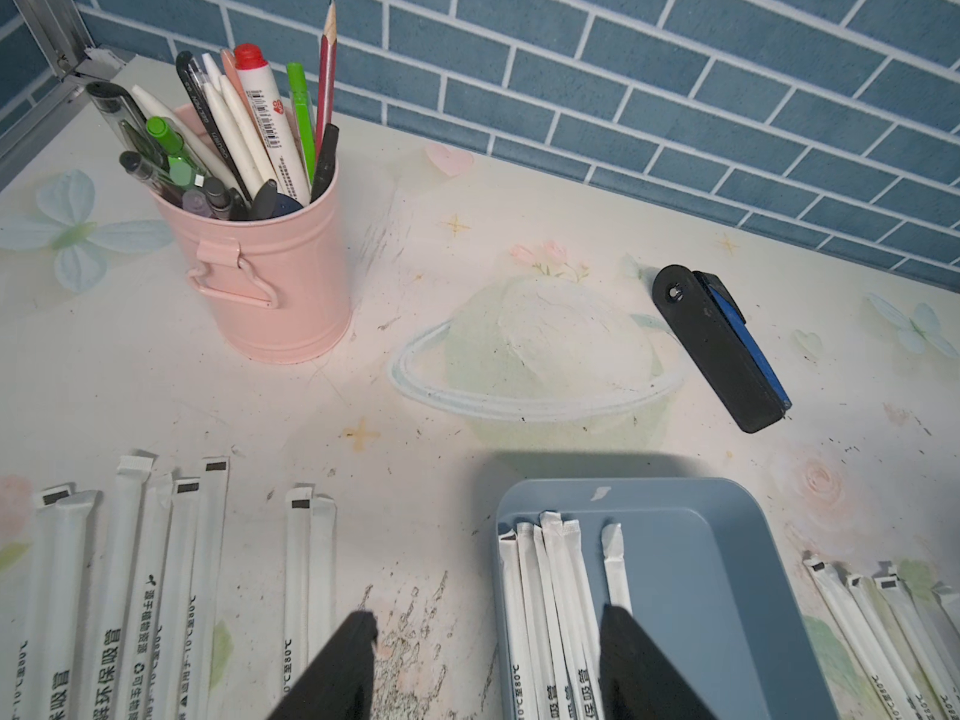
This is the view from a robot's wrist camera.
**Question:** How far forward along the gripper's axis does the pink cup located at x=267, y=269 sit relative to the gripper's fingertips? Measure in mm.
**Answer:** 156 mm

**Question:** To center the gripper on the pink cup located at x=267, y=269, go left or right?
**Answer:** Left

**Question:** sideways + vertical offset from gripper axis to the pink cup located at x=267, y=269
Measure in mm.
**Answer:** Left: 116 mm / up: 41 mm

